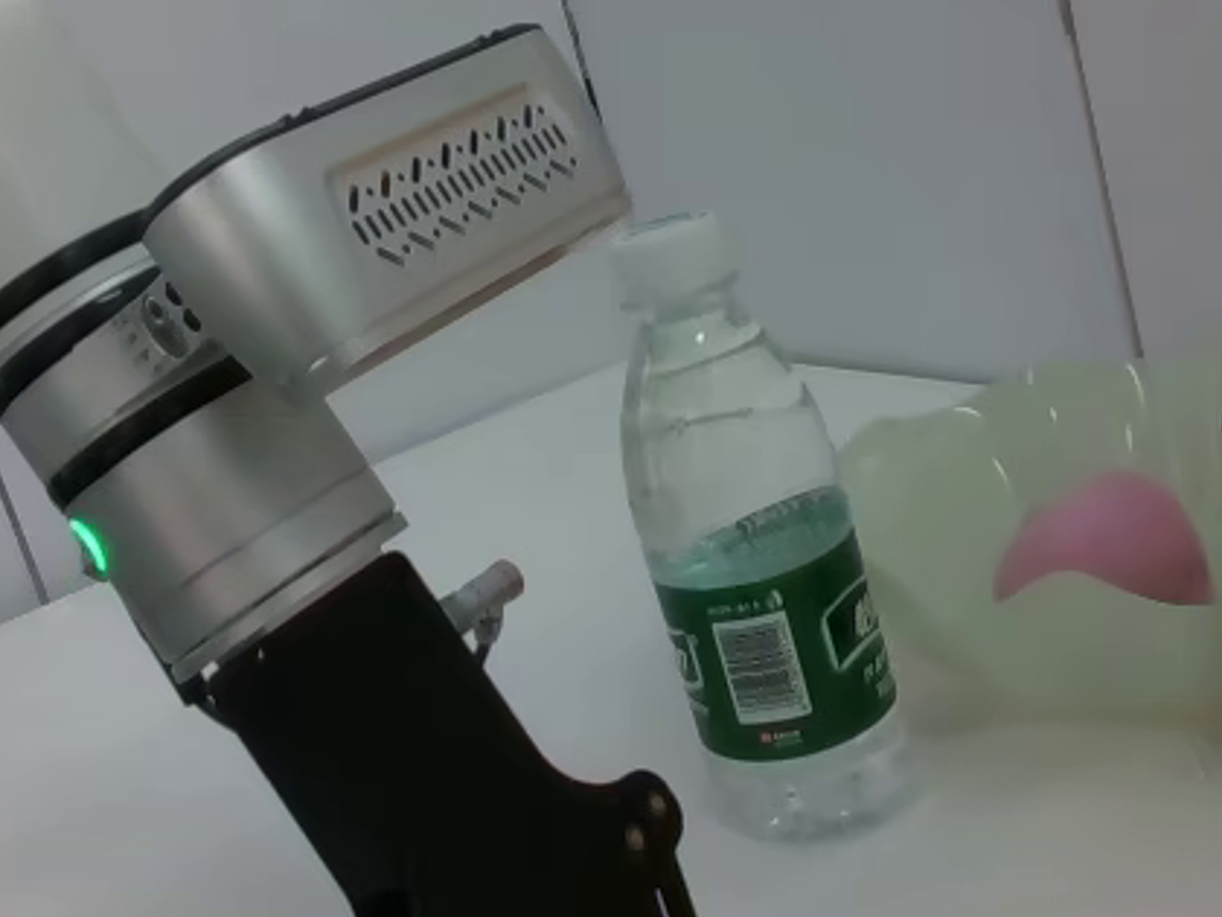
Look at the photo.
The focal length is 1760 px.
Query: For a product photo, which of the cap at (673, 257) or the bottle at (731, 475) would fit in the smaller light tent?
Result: The cap
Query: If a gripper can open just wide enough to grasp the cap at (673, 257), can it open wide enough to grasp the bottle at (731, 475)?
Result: No
